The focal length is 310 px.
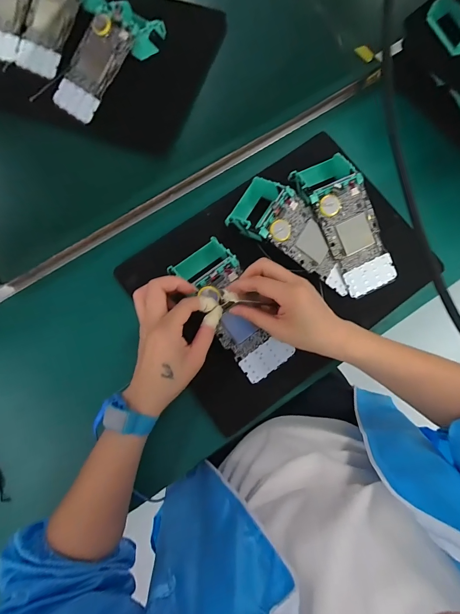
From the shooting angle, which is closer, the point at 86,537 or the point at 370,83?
the point at 86,537

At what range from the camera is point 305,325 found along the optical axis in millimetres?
303

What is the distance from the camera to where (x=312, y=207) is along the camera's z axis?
1.219ft

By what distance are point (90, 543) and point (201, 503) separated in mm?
135

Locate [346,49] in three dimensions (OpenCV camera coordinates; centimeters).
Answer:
(17.3, -38.2, 46.1)

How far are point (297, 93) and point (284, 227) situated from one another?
1.304ft

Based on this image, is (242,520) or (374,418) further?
(374,418)

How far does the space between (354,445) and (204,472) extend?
21.1 cm

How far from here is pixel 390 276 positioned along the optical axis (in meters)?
0.39

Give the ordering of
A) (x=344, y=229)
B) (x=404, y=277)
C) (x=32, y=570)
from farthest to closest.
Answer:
(x=404, y=277) > (x=344, y=229) > (x=32, y=570)

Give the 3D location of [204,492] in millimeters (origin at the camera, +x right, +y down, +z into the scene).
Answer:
(-32, 232, 390)

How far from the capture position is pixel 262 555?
24.1 cm

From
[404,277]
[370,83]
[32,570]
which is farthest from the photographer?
[370,83]

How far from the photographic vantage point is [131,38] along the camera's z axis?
0.40 meters

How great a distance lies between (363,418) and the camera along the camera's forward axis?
1.413 ft

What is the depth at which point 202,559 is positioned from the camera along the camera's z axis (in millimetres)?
276

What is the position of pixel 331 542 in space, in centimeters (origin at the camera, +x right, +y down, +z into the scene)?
(7.4, 17.0, 22.5)

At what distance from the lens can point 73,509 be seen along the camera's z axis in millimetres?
282

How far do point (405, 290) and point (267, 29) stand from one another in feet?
1.72

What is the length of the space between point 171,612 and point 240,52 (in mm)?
773

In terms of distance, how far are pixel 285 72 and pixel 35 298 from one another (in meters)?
0.60

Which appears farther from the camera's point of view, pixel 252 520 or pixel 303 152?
pixel 303 152

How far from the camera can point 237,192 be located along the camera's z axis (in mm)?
415
